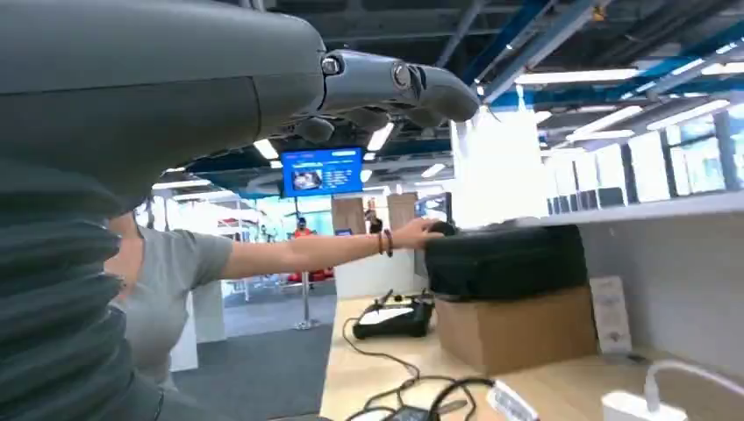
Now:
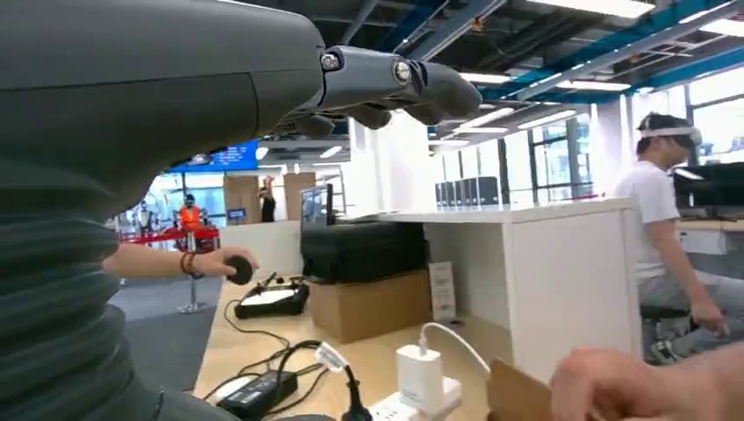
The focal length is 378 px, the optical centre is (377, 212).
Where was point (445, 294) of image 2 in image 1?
[614, 319]
